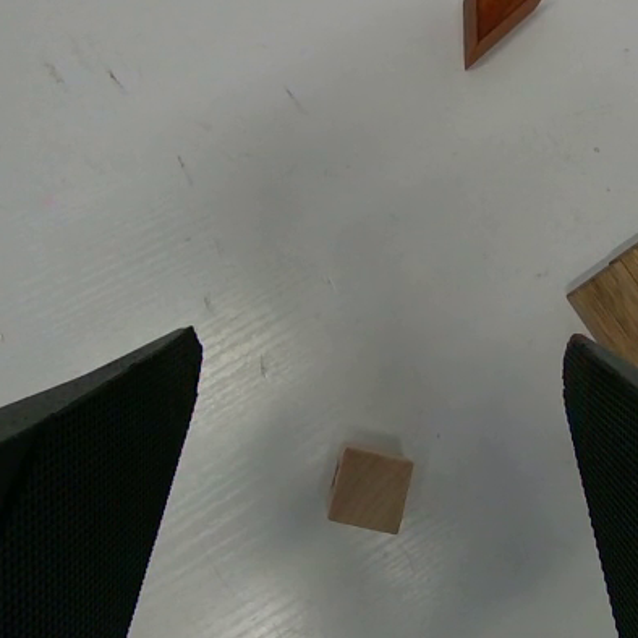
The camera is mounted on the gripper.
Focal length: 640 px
Straight-line range from the fingertips to the small cube at pixel [370, 480]: 134 millimeters.
